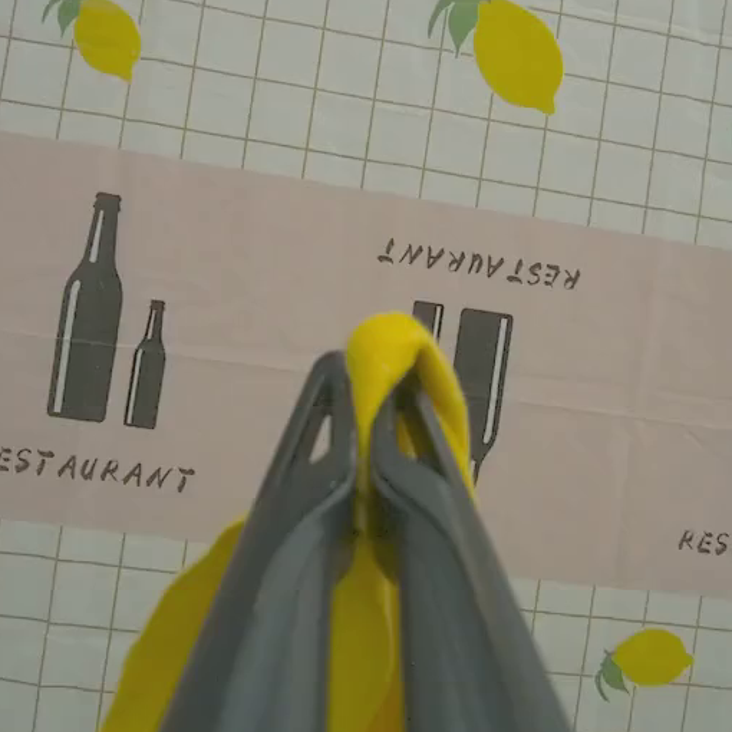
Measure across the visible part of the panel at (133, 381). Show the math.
Real span ≈ 29.3 cm
Endpoints: (112, 527), (167, 161)
Span in the image = √((167 - 112)² + (527 - 161)²) = 370 px
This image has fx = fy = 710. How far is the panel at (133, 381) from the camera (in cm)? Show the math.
Depth = focal length × real span / span in the image = 710 × 29.3 / 370 = 56.2 cm
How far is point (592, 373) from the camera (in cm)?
59.3
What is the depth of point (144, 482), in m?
0.558
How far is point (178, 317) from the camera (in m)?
0.562
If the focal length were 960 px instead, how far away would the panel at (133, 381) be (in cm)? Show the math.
Depth = focal length × real span / span in the image = 960 × 29.3 / 370 = 76.0 cm
